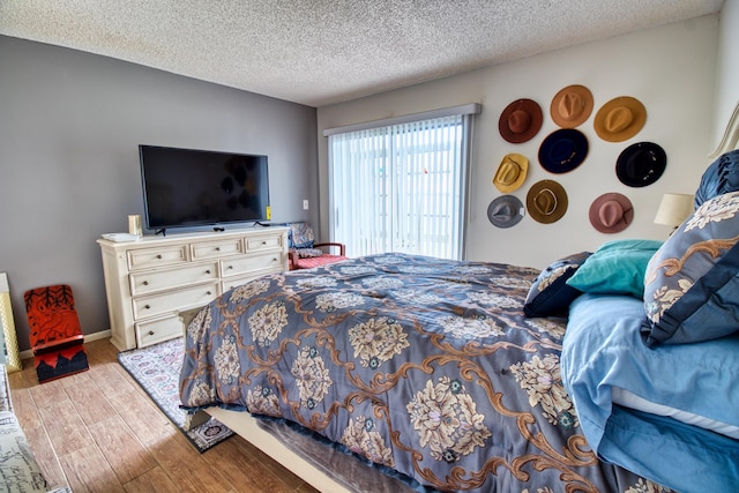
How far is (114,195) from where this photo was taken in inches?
122

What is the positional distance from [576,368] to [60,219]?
12.1 ft

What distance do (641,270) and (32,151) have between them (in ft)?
12.8

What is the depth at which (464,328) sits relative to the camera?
1.21 meters

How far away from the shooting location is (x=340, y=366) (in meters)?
1.24

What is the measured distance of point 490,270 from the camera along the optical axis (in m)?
2.18

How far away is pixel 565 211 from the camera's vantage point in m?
3.05

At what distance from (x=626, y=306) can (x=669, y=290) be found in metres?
0.19

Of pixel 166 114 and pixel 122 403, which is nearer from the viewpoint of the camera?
pixel 122 403

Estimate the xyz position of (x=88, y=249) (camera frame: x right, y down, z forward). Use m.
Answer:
(-2.44, 0.03, 2.99)

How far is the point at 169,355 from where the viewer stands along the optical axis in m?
2.77

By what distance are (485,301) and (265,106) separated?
12.1 feet

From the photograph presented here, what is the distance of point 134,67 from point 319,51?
5.64ft

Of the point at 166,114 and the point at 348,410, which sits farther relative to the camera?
the point at 166,114

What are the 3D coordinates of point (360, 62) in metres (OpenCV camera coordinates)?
(-0.08, -1.69, 3.17)

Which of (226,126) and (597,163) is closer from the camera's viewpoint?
(597,163)

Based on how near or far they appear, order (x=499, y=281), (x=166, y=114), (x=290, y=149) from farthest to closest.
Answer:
(x=290, y=149) > (x=166, y=114) > (x=499, y=281)

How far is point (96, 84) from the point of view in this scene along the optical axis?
2930 millimetres

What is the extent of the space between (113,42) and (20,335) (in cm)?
240

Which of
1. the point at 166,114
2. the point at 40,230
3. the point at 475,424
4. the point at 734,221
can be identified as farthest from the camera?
the point at 166,114

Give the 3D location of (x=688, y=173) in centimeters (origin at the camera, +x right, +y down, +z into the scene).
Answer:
(236, -54, 254)

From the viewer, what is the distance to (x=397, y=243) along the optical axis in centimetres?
408

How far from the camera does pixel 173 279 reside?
3.04 m
